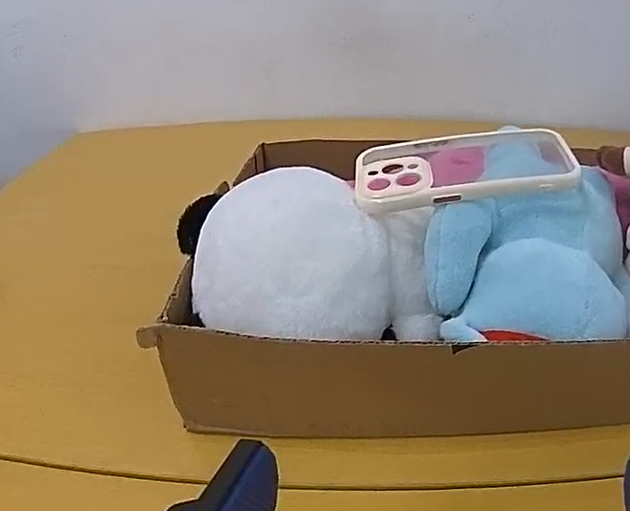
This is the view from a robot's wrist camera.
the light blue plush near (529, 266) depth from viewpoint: 12 inches
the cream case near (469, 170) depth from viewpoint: 14 inches
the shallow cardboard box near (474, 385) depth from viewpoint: 12 inches
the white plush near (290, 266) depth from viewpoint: 12 inches
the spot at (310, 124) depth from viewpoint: 38 inches
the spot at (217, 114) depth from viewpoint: 39 inches
